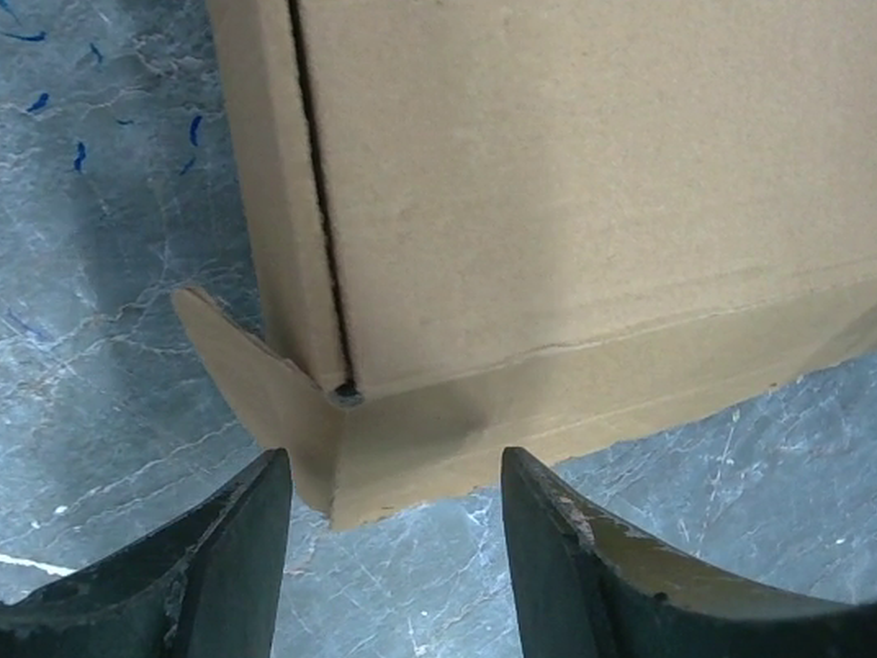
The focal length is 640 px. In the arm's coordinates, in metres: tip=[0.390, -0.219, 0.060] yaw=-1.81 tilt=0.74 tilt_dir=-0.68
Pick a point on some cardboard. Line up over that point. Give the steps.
Cardboard: pixel (563, 221)
Going straight down, the gripper lands at: (387, 462)
Error right in the image ≈ 0.026 m
Error up in the image ≈ 0.054 m
Image right, in the arm's axes = (cos(yaw), sin(yaw)) = (cos(-1.81), sin(-1.81)) = (-0.237, -0.972)
Image up, in the arm's axes = (-sin(yaw), cos(yaw)) = (0.972, -0.237)
Move = error right * image right + error up * image up = 0.026 * (-0.237, -0.972) + 0.054 * (0.972, -0.237) = (0.046, -0.038) m
New position = tip + move = (0.390, -0.219) + (0.046, -0.038) = (0.436, -0.257) m
Distance to move = sqrt(0.046^2 + (-0.038)^2) = 0.060 m
Lined up before the move (within 0.02 m)? 0.060 >= 0.02, so no
